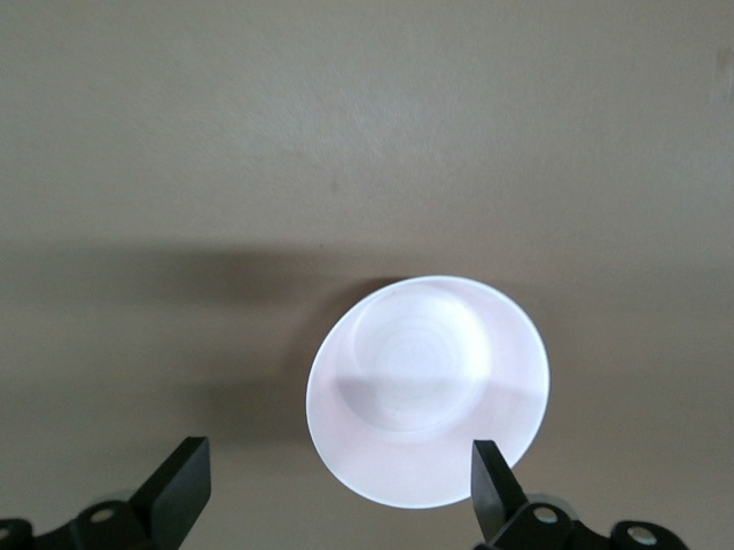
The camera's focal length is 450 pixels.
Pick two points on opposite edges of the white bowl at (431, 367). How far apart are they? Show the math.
Actual size ≈ 11.9 cm
Edges: (324, 461), (528, 318)
Size in the image = √((528 - 324)² + (461 - 318)²) = 249 px
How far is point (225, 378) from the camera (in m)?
0.242
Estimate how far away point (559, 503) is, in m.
0.289
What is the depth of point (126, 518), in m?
0.102
